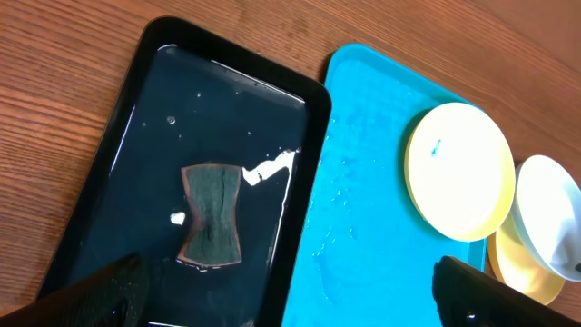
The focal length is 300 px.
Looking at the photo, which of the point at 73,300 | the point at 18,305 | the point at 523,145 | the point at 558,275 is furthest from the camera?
the point at 523,145

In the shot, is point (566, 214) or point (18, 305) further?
point (566, 214)

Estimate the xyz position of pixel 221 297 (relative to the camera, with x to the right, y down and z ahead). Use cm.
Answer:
(-6.8, 12.6, 27.9)

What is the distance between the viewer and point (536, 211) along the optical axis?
475mm

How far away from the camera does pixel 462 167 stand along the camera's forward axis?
42.1 centimetres

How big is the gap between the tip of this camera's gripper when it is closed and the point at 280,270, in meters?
0.21

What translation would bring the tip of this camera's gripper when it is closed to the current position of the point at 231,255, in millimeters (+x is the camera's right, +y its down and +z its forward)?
(-55, 50, 174)

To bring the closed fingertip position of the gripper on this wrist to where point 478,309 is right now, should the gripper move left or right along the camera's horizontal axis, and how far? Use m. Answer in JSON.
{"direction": "right", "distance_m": 0.048}

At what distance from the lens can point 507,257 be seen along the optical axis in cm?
43.6

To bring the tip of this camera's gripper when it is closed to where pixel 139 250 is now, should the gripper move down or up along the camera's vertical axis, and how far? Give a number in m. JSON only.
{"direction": "down", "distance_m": 0.041}

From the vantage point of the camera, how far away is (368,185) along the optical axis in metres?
0.36

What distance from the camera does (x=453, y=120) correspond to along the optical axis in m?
0.41

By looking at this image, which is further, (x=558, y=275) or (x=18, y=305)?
(x=558, y=275)

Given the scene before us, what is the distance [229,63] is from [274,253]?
0.652 ft

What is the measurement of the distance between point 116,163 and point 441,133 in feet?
1.29

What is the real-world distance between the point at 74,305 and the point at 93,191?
0.698 feet

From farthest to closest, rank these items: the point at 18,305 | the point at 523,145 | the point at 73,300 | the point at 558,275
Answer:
the point at 523,145 > the point at 558,275 > the point at 18,305 > the point at 73,300

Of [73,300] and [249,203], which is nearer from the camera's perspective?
[73,300]

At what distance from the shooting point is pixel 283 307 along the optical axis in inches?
10.69

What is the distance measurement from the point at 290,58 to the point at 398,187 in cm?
20.9

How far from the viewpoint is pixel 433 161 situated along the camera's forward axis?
396 mm

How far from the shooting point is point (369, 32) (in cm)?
38.9

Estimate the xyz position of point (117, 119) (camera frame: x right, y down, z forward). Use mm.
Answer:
(-148, -38, 247)

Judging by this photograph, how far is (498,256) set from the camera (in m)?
0.42

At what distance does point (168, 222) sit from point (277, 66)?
7.13 inches

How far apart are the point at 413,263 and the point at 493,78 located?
339 millimetres

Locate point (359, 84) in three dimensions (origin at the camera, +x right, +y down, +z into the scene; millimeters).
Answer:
(84, -100, 369)
